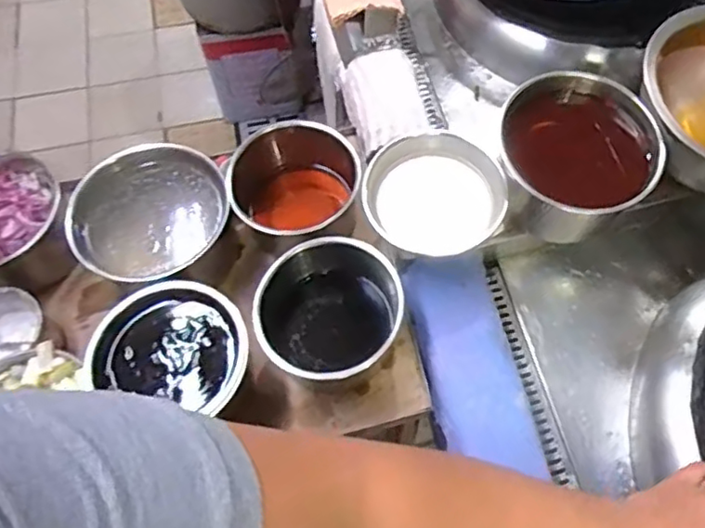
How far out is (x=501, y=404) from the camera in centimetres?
71.1

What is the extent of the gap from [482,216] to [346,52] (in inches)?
14.70

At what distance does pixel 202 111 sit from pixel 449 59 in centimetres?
106.6

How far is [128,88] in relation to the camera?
1.956 metres

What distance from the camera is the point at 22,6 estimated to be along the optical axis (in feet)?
6.919

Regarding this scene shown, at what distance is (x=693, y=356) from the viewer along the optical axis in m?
0.683

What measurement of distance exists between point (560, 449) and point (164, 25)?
1.843 metres

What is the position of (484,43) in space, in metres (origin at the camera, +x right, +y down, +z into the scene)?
(0.217, -0.365, 0.971)

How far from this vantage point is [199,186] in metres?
0.787

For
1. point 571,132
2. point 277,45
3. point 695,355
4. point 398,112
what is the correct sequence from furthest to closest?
point 277,45
point 398,112
point 571,132
point 695,355

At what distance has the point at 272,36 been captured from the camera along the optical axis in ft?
5.012

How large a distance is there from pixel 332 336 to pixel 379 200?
168mm

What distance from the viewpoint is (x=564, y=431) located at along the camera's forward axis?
750 mm

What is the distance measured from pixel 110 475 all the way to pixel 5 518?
4.4 centimetres

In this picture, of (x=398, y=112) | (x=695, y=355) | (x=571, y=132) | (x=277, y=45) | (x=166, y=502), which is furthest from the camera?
(x=277, y=45)

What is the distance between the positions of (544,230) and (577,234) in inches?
1.65

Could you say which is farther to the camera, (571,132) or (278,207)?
(278,207)

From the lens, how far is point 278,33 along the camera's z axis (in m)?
1.511

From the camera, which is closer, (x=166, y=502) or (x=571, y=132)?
(x=166, y=502)

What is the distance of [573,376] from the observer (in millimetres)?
770

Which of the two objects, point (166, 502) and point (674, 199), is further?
point (674, 199)

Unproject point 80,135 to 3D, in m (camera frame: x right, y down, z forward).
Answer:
(-0.802, -0.393, 1.925)

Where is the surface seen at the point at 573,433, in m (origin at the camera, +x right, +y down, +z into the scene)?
(0.266, 0.200, 0.748)
